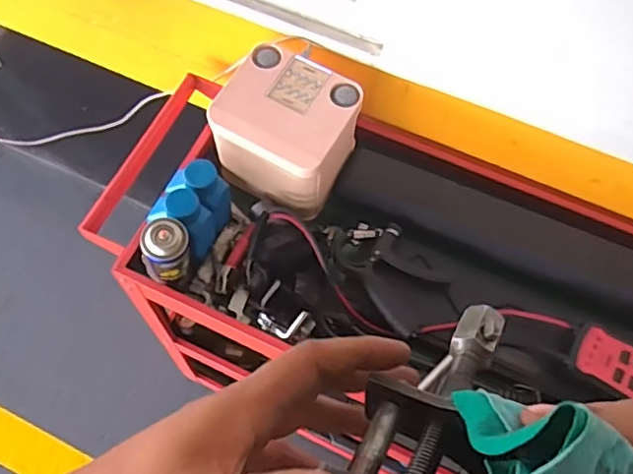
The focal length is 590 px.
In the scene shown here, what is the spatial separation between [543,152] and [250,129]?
37.3 cm

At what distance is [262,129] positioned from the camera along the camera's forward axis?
2.266ft

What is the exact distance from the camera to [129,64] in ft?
3.064

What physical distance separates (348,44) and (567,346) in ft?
1.450

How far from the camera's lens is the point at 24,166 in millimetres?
1525

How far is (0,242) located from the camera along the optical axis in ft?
4.853

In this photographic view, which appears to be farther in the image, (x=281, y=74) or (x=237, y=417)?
(x=281, y=74)

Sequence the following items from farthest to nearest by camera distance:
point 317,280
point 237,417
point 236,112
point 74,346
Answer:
point 74,346, point 317,280, point 236,112, point 237,417

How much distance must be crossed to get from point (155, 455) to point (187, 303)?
48.8cm

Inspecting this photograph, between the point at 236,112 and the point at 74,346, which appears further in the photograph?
the point at 74,346

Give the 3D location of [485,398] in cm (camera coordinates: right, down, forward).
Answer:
(6.9, 6.7, 24.7)

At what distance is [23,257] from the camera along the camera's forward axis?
145.9 centimetres

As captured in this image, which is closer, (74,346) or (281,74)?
(281,74)

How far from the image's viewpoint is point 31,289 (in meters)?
1.437

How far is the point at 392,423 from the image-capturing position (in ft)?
0.881

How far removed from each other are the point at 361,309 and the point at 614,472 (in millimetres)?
568

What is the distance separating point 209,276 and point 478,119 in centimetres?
39.7

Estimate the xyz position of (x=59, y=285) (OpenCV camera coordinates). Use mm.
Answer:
(-639, 121, 1430)

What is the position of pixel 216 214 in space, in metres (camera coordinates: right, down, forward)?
(-0.121, -0.027, 0.704)

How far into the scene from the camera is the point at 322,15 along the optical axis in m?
0.721

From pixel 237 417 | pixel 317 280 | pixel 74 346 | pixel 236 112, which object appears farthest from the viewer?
pixel 74 346

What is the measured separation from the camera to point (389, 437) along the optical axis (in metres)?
0.262

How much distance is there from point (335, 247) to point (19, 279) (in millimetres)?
1027
